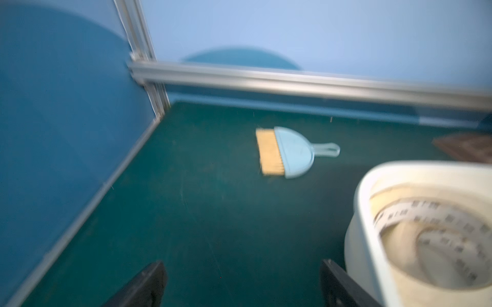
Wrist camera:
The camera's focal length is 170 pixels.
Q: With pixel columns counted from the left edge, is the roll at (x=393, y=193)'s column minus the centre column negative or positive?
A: positive
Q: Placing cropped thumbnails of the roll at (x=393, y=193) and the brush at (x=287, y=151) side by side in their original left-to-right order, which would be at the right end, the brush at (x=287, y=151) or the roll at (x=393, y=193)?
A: the roll
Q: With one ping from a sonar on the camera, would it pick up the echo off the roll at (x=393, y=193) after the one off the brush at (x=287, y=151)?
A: no
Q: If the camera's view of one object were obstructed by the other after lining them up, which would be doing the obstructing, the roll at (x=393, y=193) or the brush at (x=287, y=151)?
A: the roll
